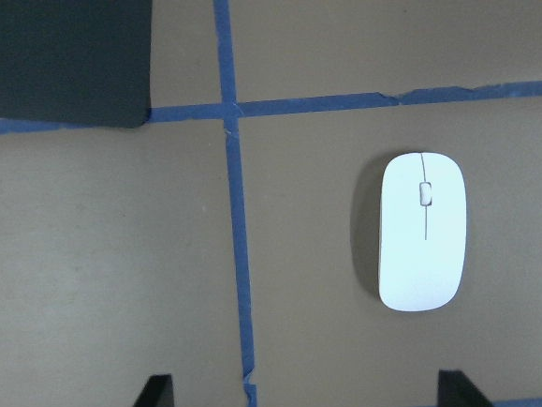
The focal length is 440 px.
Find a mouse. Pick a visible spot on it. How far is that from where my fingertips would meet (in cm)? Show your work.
Where the fingertips would meet: at (302, 382), depth ≈ 16.0 cm
Mouse: at (423, 189), depth ≈ 28.8 cm
Forward = object depth - fingertip depth = 28.8 - 16.0 = 12.8 cm
Right of the fingertips ≈ 8.9 cm
Down from the fingertips ≈ -8.1 cm
Straight-line distance = √(forward² + right² + down²) = √(12.8² + 8.9² + (-8.1)²) = 17.6 cm
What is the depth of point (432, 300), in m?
0.305
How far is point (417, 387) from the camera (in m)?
0.336
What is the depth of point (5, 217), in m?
0.311
